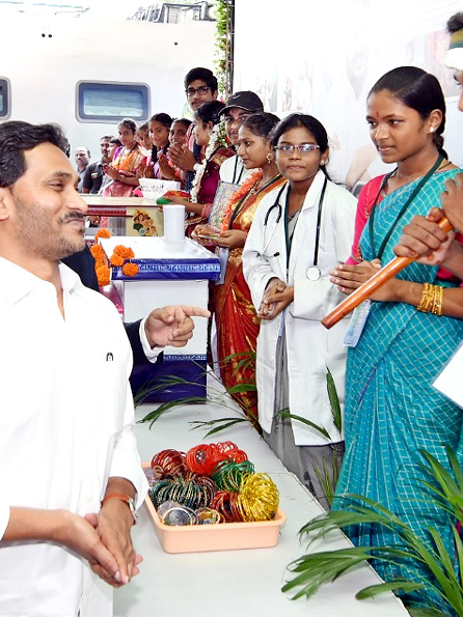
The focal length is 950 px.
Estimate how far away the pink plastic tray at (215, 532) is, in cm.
222.3
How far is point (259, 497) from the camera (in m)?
2.27
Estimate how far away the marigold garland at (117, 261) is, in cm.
402.3
